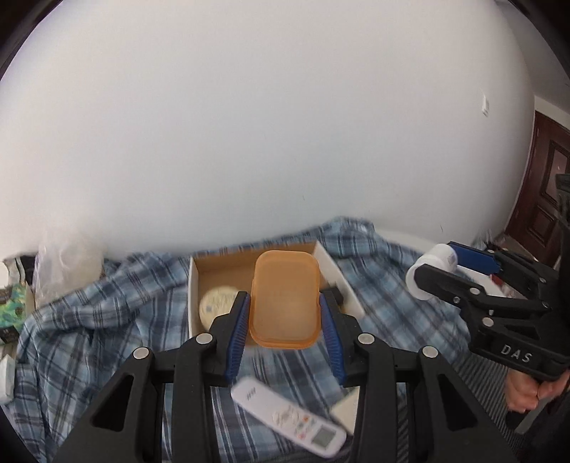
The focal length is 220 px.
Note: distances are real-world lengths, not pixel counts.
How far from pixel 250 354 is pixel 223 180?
29.7 cm

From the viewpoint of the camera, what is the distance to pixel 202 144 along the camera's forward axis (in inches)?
13.00

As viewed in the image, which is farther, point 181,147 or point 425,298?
point 181,147

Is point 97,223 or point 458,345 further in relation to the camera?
point 97,223

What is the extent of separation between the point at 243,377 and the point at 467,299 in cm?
25.9

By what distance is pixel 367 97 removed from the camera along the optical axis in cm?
37.9

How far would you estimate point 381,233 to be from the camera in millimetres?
548

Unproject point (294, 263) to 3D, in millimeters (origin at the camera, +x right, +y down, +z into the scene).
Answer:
(6, 14, 129)

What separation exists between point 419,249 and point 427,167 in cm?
29.4

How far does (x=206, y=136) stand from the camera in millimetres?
326

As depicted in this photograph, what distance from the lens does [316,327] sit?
0.116 metres

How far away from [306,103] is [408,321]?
1.422 ft

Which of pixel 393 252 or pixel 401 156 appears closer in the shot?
pixel 393 252

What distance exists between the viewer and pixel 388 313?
1.085 feet

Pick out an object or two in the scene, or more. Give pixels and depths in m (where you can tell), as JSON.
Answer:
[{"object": "green packet", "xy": [11, 306]}, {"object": "clear bag", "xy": [67, 263]}, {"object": "blue checked cloth", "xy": [88, 320]}, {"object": "round cream jar", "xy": [217, 306], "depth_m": 0.273}, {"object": "dark door", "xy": [545, 199]}, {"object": "open cardboard box", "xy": [194, 281], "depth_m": 0.333}]

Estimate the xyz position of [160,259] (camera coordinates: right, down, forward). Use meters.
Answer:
(-0.229, 0.035, 0.357)

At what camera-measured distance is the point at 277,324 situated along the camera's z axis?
0.361ft

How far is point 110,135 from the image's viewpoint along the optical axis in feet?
0.811
